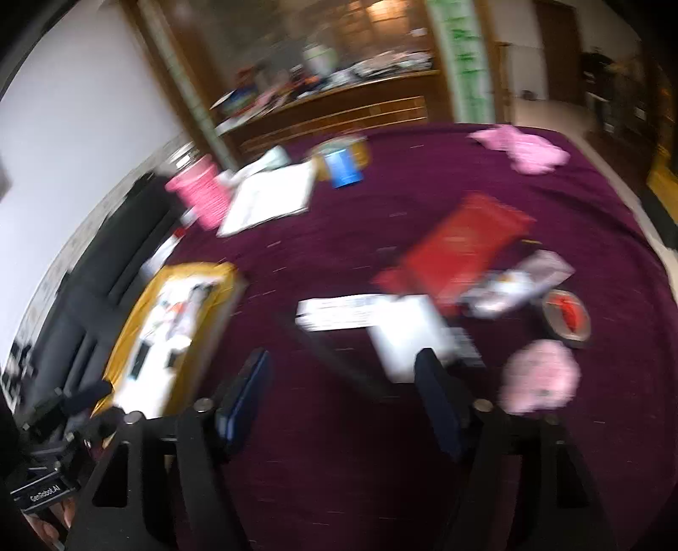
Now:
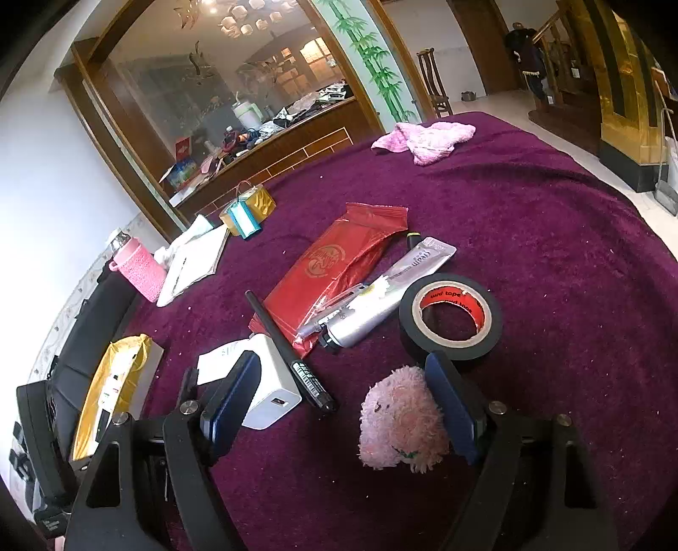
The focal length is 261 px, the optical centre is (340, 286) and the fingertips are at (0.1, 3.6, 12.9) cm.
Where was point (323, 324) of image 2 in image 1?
[473, 298]
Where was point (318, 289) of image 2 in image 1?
[463, 265]
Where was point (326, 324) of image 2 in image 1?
[478, 298]
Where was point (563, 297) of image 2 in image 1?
[617, 323]
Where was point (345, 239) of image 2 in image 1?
[479, 227]
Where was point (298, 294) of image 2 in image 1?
[439, 264]
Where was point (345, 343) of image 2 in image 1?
[494, 317]
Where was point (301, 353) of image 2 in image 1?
[450, 316]
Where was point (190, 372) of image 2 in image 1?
[292, 316]
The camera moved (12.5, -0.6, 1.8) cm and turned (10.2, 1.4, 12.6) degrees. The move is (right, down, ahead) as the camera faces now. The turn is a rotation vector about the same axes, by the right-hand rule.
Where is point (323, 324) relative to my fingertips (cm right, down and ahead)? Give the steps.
Match in image 1: (473, 298)
Lens distortion: too large to triangulate
Depth ≈ 18.5 cm
Right of the camera = (x − centre x) × depth / focal length = (323 − 340) × 18.5 / 261 = -1.2 cm
Down from the camera = (y − centre y) × depth / focal length = (324 − 286) × 18.5 / 261 = 2.7 cm
From the fingertips = (right, down, depth) − fingertips = (-1.2, 2.7, 18.5) − (0.1, 3.6, 12.9) = (-1.3, -0.9, 5.6) cm
Would the fingertips close on that exact spot? no
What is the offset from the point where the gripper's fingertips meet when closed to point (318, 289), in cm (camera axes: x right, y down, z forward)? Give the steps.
Match in image 1: (463, 265)
Lens distortion: too large to triangulate
Depth ≈ 20.9 cm
Right of the camera = (x − centre x) × depth / focal length = (318 − 340) × 20.9 / 261 = -1.8 cm
Down from the camera = (y − centre y) × depth / focal length = (289 − 286) × 20.9 / 261 = 0.2 cm
From the fingertips = (right, down, depth) − fingertips = (-1.8, 0.2, 20.9) − (0.1, 3.6, 12.9) = (-1.9, -3.4, 8.0) cm
Would the fingertips close on that exact spot? no
